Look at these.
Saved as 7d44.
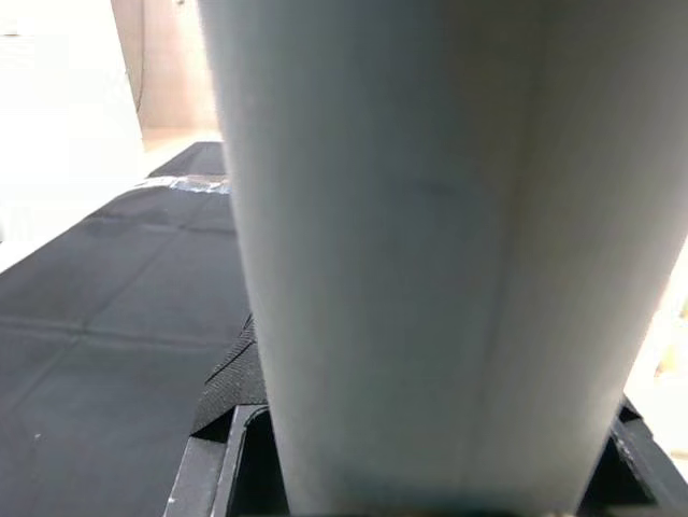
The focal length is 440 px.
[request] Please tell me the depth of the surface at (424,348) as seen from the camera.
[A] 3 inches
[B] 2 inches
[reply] [B] 2 inches
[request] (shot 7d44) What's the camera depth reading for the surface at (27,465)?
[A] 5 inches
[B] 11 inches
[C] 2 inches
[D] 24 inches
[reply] [B] 11 inches
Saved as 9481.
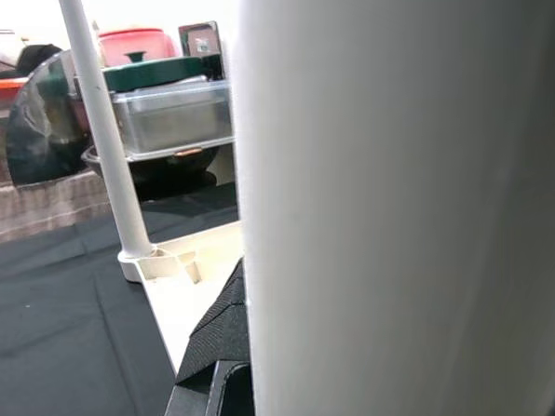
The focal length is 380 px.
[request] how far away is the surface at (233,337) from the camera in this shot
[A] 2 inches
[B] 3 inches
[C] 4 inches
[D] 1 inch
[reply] [B] 3 inches
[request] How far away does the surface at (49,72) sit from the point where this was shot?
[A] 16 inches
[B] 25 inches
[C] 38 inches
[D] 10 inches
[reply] [C] 38 inches
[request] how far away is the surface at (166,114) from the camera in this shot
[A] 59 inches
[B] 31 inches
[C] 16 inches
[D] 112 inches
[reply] [B] 31 inches
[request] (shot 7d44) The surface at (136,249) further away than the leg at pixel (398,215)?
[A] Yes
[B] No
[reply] [A] Yes
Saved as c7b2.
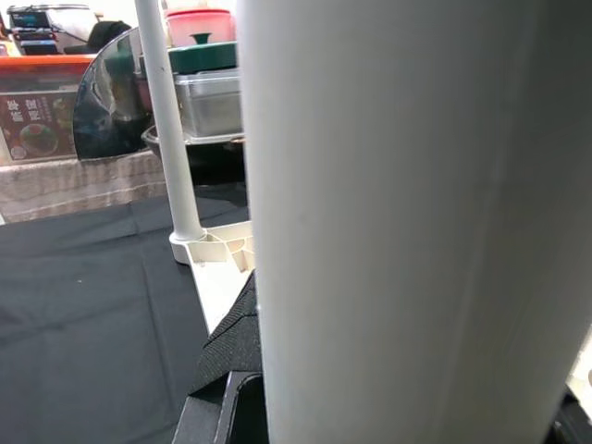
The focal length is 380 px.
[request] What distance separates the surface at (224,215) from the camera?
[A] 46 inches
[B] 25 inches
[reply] [B] 25 inches
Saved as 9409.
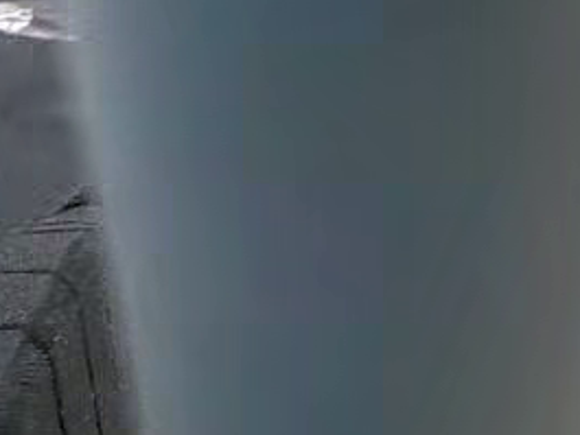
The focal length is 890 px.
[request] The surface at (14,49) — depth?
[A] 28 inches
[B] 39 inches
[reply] [A] 28 inches
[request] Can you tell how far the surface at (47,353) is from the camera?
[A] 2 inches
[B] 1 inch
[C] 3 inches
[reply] [C] 3 inches
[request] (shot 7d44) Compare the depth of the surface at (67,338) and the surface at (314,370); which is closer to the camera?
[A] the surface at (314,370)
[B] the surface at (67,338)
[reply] [A] the surface at (314,370)
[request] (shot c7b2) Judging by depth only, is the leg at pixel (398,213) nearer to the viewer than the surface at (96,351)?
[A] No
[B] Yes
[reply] [B] Yes
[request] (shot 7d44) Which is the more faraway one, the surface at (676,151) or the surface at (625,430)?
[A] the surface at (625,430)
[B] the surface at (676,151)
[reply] [A] the surface at (625,430)
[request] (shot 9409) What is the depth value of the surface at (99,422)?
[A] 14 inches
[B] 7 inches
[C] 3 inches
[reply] [C] 3 inches
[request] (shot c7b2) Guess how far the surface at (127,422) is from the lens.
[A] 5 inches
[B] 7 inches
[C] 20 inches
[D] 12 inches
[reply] [D] 12 inches
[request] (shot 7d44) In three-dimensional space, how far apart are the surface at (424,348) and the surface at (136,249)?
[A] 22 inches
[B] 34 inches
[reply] [A] 22 inches
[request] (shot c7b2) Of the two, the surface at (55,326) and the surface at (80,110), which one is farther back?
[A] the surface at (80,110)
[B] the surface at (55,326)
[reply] [A] the surface at (80,110)
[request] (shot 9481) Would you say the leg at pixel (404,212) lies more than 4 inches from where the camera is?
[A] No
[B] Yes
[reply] [A] No
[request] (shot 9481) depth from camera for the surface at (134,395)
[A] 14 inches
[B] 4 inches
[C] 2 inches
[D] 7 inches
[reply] [A] 14 inches
